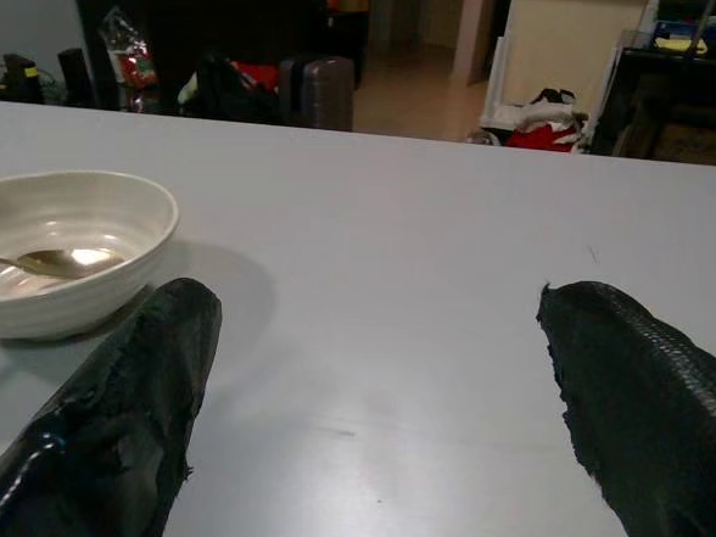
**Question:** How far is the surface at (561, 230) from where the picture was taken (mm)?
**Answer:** 429mm or so.

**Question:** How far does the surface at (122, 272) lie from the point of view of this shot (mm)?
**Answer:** It's 249mm away.

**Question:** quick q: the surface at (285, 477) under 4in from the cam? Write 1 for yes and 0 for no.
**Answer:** 0

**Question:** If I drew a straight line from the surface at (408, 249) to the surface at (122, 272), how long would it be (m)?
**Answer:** I'd say 0.216m.

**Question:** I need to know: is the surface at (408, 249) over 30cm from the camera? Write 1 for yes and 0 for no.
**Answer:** 1

